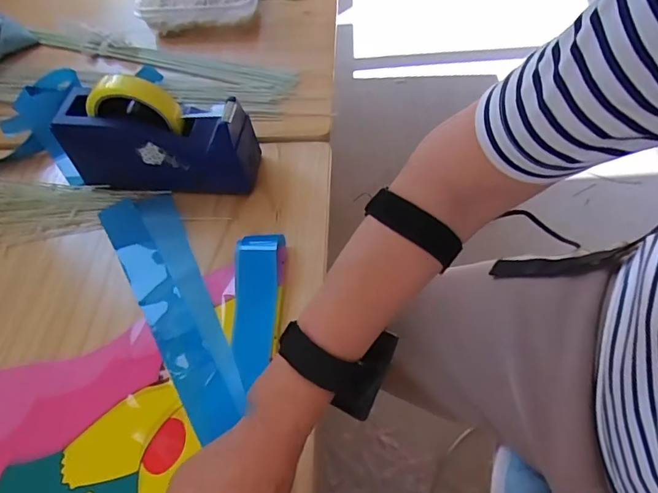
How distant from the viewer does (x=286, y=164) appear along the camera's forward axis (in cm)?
59.0

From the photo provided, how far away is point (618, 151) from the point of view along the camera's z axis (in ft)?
0.807

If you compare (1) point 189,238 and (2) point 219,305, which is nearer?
(2) point 219,305

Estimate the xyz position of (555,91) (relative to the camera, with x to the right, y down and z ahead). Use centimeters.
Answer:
(11.1, -7.6, 23.6)

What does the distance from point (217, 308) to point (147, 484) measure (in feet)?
0.537

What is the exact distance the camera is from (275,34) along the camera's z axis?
689 mm

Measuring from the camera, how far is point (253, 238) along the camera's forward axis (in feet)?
1.656

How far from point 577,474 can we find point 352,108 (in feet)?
4.224

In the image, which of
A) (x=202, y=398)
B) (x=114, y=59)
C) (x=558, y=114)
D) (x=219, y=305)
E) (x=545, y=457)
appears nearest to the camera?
(x=558, y=114)

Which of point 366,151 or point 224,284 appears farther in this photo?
point 366,151

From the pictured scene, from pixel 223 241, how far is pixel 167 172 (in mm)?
98

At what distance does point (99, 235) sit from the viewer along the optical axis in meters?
0.548

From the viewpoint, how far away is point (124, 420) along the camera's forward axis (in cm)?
42.1

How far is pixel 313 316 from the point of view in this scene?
33.1 centimetres

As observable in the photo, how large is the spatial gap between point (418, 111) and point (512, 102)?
4.413 ft

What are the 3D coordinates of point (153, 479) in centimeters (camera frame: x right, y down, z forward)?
(-14.4, 19.1, 39.5)

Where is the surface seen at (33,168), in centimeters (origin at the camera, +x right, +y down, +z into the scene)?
(-37.9, -10.0, 61.8)

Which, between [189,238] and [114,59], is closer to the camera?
[189,238]

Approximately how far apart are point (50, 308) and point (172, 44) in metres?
0.422

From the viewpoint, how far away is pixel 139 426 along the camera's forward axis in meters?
0.418

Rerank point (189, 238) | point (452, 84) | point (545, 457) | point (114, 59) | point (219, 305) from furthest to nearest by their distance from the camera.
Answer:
point (452, 84) > point (114, 59) > point (189, 238) > point (219, 305) > point (545, 457)

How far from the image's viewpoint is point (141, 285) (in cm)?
49.8

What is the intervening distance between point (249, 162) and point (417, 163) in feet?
0.938
